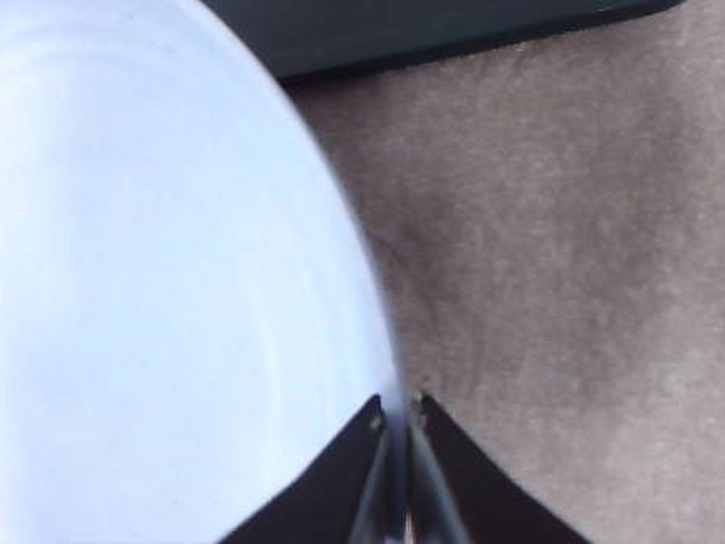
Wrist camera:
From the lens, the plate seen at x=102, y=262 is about 18.0 centimeters away.
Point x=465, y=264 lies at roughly 24.8 centimeters from the camera.
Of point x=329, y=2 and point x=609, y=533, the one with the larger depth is point x=329, y=2.
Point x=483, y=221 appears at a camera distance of 24.6 centimeters.
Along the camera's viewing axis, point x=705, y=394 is 20.4 centimeters out.
